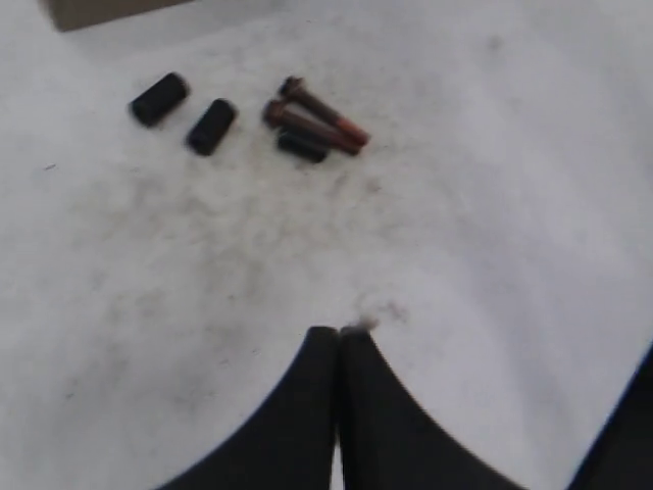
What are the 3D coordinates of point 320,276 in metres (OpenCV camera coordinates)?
(-0.004, 0.033, 0.317)

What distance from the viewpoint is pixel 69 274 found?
262 mm

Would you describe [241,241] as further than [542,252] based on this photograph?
No

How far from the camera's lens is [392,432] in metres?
0.07

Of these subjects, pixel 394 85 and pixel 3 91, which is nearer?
pixel 3 91

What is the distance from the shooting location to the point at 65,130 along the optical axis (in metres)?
0.29

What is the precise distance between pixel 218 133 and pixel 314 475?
27.6 cm

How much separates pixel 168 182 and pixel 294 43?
158 millimetres

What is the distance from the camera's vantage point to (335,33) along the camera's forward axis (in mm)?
409

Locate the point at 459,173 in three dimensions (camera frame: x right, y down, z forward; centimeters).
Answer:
(10.5, -4.0, 40.1)

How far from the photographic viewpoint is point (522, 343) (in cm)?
35.8

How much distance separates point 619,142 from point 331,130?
0.32 metres

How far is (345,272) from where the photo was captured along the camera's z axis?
0.33 metres

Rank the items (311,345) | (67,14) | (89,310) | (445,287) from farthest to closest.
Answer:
(445,287) → (67,14) → (89,310) → (311,345)

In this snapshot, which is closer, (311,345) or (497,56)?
(311,345)

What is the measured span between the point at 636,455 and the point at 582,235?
16.9 centimetres

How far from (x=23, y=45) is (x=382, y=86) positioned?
24.7 cm

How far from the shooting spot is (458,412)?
316mm

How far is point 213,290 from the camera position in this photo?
11.31 inches

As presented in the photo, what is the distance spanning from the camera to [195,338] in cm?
27.3

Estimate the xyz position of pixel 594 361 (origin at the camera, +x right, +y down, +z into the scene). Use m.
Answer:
(0.198, 0.103, 0.377)

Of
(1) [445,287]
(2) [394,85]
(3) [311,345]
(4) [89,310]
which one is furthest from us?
(2) [394,85]

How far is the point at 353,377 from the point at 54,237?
230 millimetres
